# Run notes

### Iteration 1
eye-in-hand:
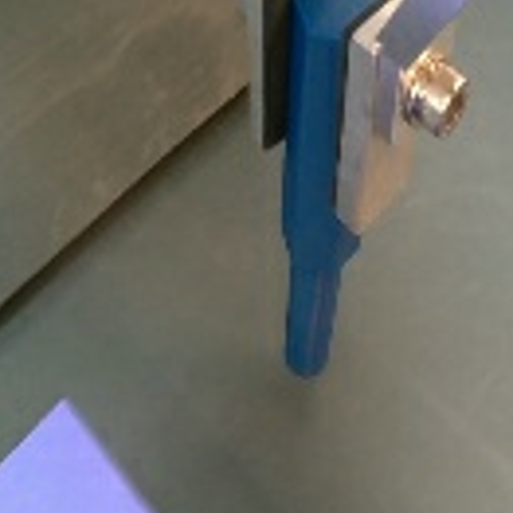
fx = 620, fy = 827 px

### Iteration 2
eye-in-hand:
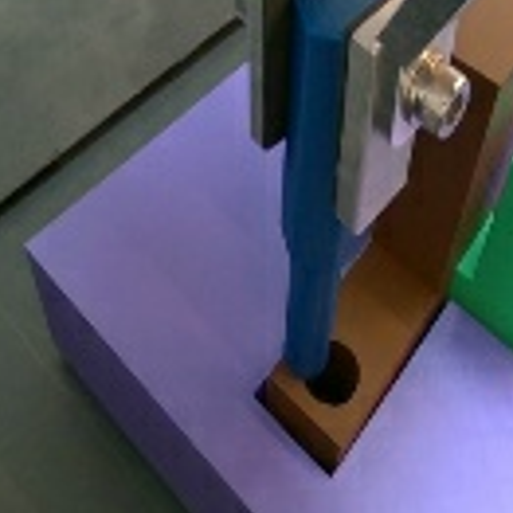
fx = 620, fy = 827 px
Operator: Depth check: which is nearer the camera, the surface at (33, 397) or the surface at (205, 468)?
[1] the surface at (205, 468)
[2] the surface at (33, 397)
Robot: [1] the surface at (205, 468)
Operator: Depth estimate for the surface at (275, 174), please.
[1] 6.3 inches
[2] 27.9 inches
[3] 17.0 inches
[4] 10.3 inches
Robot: [4] 10.3 inches
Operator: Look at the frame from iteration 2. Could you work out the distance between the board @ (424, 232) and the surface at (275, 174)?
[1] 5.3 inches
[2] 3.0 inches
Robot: [2] 3.0 inches
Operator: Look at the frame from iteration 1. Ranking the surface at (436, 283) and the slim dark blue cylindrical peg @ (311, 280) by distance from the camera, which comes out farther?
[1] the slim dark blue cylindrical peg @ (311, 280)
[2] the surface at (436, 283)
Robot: [2] the surface at (436, 283)
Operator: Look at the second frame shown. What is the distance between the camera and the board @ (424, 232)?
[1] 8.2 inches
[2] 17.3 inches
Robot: [1] 8.2 inches
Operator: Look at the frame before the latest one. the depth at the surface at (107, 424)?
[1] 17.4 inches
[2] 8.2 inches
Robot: [2] 8.2 inches
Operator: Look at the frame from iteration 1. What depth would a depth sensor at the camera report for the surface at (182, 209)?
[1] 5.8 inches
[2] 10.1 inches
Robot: [2] 10.1 inches
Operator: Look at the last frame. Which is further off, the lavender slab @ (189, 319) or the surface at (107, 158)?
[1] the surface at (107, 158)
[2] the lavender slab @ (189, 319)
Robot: [1] the surface at (107, 158)
